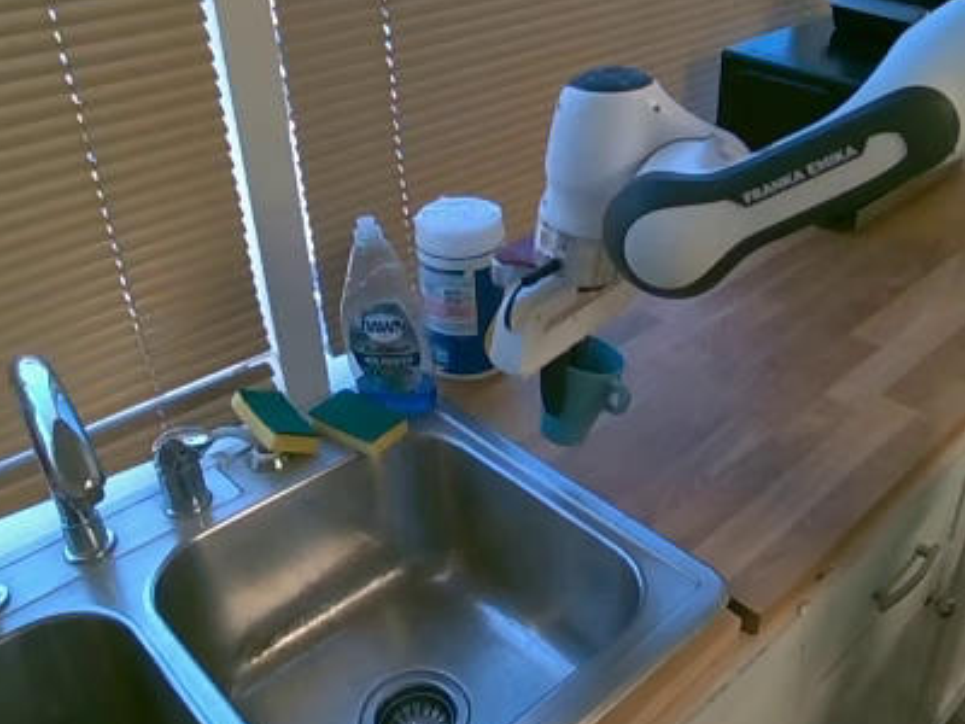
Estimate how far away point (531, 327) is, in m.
0.84
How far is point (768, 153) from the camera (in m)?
0.69
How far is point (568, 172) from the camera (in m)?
0.82
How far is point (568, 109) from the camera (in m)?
0.80
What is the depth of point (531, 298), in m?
0.84
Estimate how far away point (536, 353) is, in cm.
87.2
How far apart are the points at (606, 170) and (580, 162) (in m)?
0.02
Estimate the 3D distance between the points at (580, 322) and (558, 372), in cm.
6.4
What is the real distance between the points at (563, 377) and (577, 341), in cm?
4.0
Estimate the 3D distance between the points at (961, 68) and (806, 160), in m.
0.12
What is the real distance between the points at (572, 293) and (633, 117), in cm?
17.4
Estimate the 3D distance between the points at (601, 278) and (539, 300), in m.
0.07
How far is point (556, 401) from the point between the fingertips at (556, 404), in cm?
1.7
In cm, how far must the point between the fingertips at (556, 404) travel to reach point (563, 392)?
2.8
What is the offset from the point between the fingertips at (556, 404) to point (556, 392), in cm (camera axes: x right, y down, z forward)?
0.0, -1.4, -2.5
